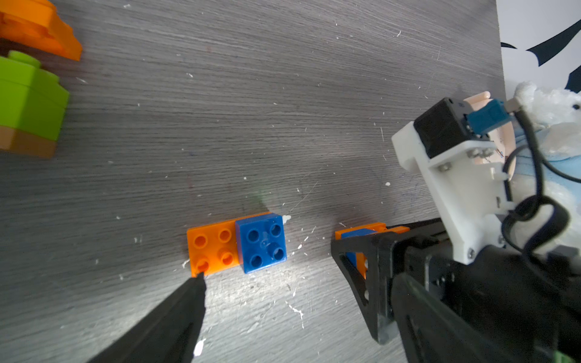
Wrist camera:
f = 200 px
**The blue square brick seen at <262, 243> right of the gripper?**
No.

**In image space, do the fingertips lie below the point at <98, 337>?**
No.

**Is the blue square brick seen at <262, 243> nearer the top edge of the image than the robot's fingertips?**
Yes.

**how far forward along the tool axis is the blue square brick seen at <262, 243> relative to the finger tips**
42 mm.

